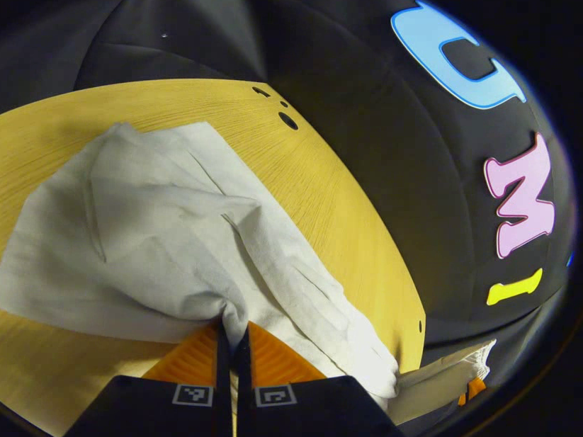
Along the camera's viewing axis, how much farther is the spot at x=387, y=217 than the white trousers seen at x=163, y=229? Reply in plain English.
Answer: 50 cm farther.
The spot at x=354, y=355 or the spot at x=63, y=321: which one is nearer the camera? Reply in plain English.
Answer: The spot at x=63, y=321 is in front.
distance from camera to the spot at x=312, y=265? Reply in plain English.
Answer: 24 cm from the camera.
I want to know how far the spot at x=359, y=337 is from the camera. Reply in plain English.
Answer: The spot at x=359, y=337 sits about 26 cm away.
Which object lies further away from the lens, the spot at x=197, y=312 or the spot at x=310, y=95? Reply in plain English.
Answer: My answer is the spot at x=310, y=95.
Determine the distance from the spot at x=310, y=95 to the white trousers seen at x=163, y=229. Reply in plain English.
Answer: I get 55 cm.
